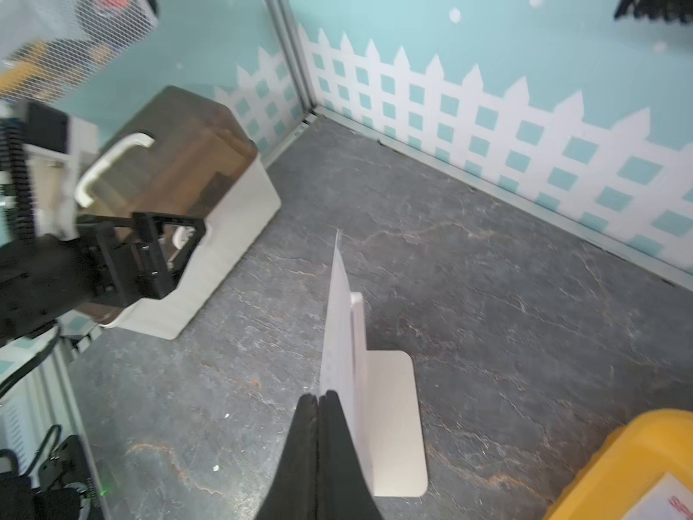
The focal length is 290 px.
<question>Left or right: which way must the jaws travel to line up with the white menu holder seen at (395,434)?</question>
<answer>Right</answer>
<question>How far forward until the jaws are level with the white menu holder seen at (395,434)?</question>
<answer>Approximately 16.7 centimetres</answer>
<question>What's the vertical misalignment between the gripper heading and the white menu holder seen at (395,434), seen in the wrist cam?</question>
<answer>26.1 centimetres down</answer>
